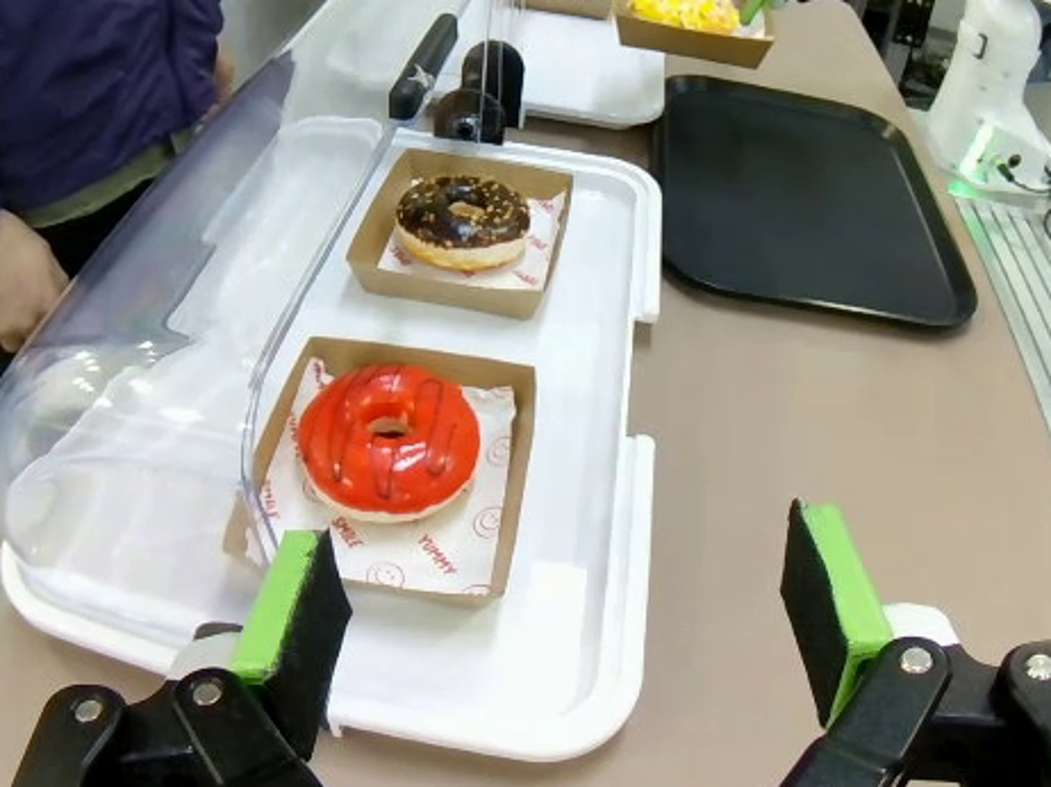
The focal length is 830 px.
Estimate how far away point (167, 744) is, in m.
0.087
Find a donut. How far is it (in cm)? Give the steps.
Position in the image: (390, 433)
Edge pixels: (299, 443), (478, 443)
Size in the image = 478 - 299 = 179 px
Actual size ≈ 9.2 cm
Depth = focal length · actual size / size in the image = 830 · 9.2 / 179 = 42.7 cm
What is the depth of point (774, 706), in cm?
34.0
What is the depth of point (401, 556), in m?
0.390
